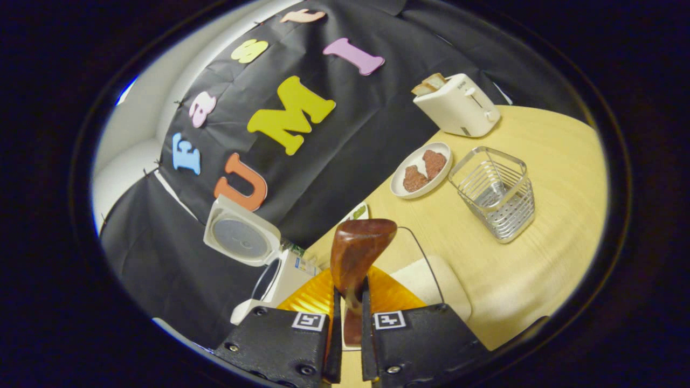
The extra depth of the point at (270,111) over the point at (411,239) is 0.353 metres.
The camera sees the point at (321,132) at a depth of 0.764 metres.
Of the point at (272,290) and the point at (464,297), the camera is closer to the point at (464,297).
The range from the camera to the point at (239,230) is 0.431 metres.
The point at (364,132) appears at a camera distance of 0.755 metres.
The real-world distance between the point at (270,111) and the point at (272,290) is approximately 0.822 metres.
